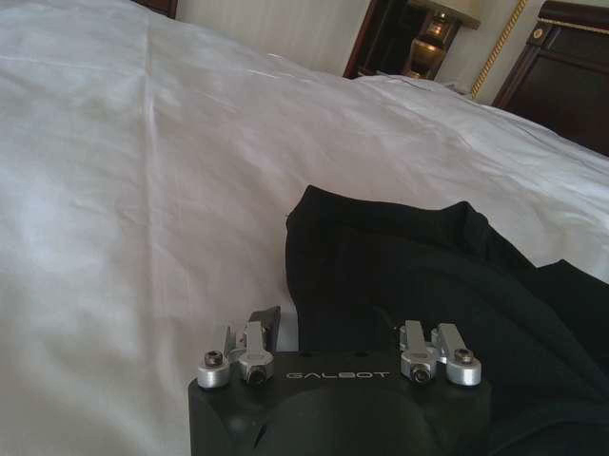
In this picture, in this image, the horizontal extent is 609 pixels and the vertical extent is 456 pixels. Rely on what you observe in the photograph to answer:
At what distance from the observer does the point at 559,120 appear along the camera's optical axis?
175.2cm

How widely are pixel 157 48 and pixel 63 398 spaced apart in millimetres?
663

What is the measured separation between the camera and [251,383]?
121 millimetres

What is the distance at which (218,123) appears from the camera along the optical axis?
1.498 ft

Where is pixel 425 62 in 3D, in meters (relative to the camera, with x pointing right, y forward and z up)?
(0.721, 2.255, 1.036)

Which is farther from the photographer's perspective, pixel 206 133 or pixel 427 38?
pixel 427 38

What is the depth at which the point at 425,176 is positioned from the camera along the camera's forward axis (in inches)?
23.04

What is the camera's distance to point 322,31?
324.0 centimetres

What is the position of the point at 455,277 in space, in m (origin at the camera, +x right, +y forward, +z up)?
(0.098, 0.246, -0.030)

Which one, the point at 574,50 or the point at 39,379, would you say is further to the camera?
the point at 574,50

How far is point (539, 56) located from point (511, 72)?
0.138m

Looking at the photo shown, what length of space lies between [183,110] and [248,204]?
0.205 m

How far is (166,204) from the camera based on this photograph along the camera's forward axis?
10.48 inches

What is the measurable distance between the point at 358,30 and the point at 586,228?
322.5 centimetres

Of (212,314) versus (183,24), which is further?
(183,24)

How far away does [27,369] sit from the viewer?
0.147 m

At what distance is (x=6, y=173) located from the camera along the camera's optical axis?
241 mm

